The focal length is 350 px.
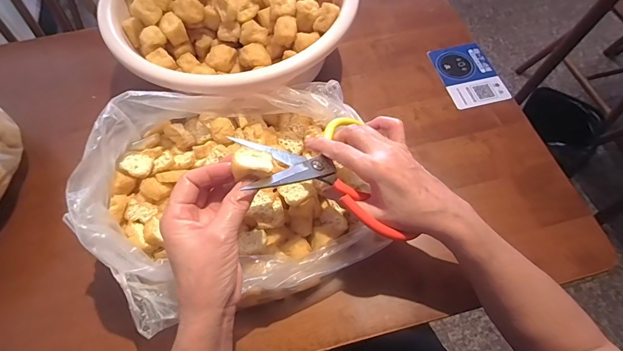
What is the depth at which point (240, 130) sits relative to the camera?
1.383ft

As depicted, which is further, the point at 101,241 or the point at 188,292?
the point at 101,241

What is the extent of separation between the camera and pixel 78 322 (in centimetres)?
40.4

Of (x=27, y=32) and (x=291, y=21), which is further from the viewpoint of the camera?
(x=27, y=32)

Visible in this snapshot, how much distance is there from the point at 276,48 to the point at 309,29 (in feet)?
0.17

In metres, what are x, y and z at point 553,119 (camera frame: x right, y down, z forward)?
(0.806, -0.188, 1.174)

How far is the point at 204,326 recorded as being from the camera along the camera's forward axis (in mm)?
258

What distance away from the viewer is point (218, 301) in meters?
0.26

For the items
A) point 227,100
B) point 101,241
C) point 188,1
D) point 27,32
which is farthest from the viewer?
point 27,32

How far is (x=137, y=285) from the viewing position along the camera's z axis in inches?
12.93

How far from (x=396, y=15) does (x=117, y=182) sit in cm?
53.6

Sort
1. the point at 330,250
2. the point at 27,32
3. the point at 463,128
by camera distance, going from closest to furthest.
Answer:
the point at 330,250, the point at 463,128, the point at 27,32

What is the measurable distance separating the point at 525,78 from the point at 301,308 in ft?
5.40

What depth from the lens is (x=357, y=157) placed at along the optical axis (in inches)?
12.95

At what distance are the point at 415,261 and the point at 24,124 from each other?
0.60 m

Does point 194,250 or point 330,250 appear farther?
point 330,250

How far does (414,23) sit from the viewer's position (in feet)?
2.05

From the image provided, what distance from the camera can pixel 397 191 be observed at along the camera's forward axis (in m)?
0.32

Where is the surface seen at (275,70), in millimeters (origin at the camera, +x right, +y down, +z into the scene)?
(-42, -123, 413)

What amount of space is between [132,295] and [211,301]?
111 mm

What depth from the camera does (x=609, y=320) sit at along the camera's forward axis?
108.8 centimetres

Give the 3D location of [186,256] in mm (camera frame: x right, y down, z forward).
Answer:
(-94, 61, 265)

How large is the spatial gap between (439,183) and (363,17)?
42.0 cm
